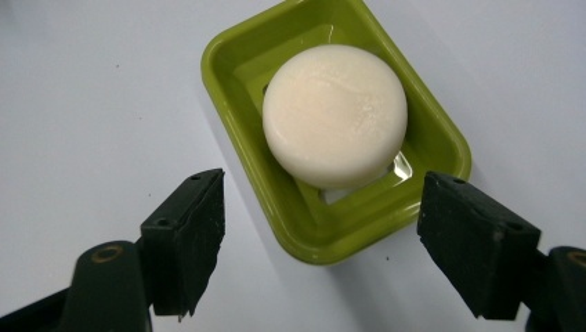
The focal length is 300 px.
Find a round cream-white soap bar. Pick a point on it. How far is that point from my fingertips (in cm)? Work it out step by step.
Where the fingertips would meet: at (316, 183), depth ~ 11.2 cm
Round cream-white soap bar: at (335, 104), depth ~ 12.6 cm
Ahead = object depth - fingertip depth = 12.6 - 11.2 = 1.4 cm
Right of the fingertips ~ 0.9 cm
Down from the fingertips ~ -3.2 cm
Distance = sqrt(ahead**2 + right**2 + down**2) = sqrt(1.4**2 + 0.9**2 + (-3.2)**2) = 3.6 cm
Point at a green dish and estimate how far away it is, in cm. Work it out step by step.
Pixel: (324, 231)
Opposite edges: (243, 166), (418, 76)
Size in the image = sqrt((418 - 243)**2 + (166 - 76)**2) = 197 px
Physical size ~ 9.2 cm
Depth = focal length * physical size / size in the image = 300 * 9.2 / 197 = 14.0 cm
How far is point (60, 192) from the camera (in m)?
0.18
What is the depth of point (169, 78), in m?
0.20
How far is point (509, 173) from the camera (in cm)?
15.9
